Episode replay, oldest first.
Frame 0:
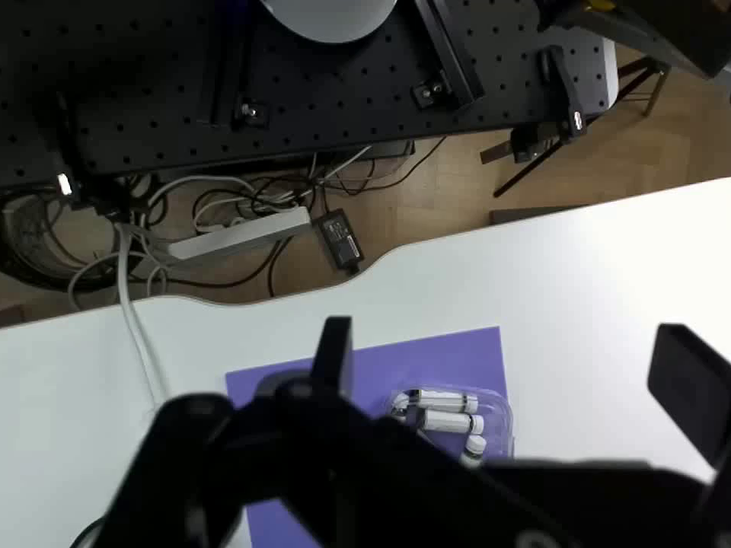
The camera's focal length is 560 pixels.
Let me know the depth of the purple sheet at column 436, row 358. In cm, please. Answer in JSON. {"result_cm": 66.0}
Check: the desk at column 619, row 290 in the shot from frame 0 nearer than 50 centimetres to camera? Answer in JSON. {"result": false}
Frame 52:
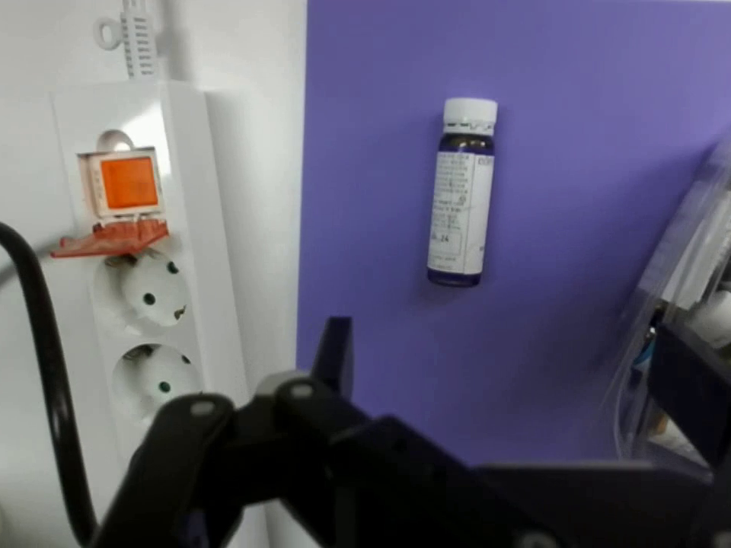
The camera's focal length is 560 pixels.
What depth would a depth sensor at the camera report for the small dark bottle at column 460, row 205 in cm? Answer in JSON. {"result_cm": 22.6}
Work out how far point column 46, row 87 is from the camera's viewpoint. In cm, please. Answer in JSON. {"result_cm": 26.6}
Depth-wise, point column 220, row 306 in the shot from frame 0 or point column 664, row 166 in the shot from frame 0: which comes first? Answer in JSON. {"result": "point column 220, row 306 in the shot from frame 0"}
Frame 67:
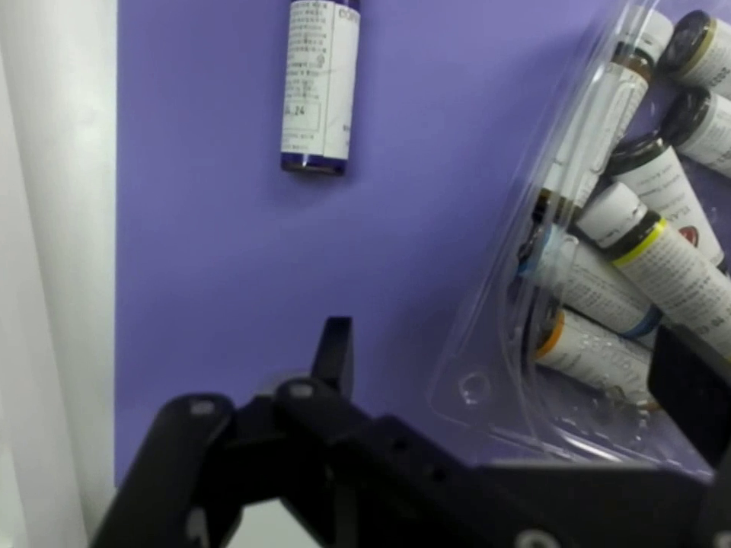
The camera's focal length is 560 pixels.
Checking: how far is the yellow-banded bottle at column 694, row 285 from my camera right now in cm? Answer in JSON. {"result_cm": 18.7}
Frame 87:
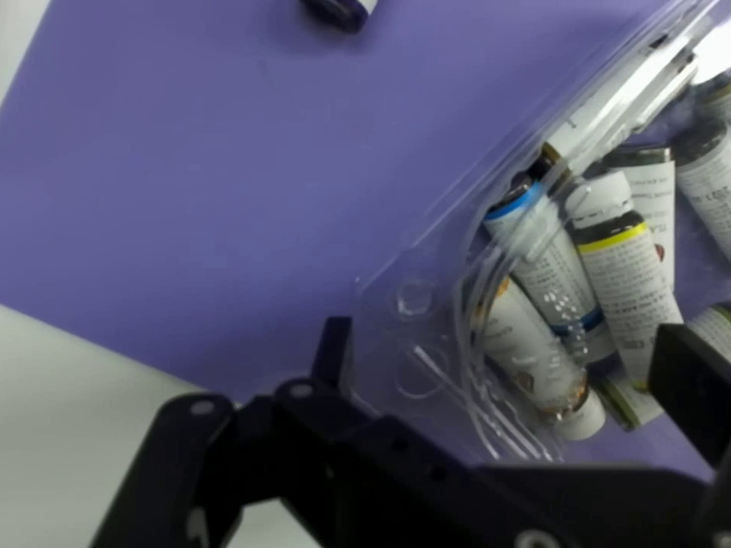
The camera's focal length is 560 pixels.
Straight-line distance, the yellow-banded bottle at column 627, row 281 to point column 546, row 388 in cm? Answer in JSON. {"result_cm": 4.9}
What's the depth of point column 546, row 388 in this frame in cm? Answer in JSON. {"result_cm": 20.3}
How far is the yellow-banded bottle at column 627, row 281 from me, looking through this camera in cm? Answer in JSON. {"result_cm": 18.3}
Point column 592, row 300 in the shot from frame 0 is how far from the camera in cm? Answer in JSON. {"result_cm": 69.2}
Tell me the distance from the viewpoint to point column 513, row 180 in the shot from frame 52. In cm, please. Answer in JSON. {"result_cm": 24.4}
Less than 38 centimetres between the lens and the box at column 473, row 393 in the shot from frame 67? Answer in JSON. {"result": true}
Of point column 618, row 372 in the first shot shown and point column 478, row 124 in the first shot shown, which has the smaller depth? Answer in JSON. {"result": "point column 478, row 124 in the first shot shown"}
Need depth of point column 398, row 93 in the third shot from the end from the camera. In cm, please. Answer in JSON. {"result_cm": 24.4}
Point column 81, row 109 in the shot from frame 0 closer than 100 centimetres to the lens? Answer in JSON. {"result": true}
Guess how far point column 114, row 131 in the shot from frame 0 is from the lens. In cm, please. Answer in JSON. {"result_cm": 54.4}
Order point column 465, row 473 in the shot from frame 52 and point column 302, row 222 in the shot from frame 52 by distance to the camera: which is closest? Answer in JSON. {"result": "point column 465, row 473 in the shot from frame 52"}
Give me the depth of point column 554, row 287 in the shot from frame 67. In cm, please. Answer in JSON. {"result_cm": 20.5}
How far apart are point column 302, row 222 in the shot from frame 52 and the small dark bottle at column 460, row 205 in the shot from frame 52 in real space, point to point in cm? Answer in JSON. {"result_cm": 7.5}
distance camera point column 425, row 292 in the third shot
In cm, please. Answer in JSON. {"result_cm": 22.5}
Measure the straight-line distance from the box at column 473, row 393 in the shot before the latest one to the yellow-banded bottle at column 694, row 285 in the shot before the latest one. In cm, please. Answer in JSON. {"result_cm": 9.5}
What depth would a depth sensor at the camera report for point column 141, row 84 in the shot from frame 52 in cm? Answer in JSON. {"result_cm": 22.0}
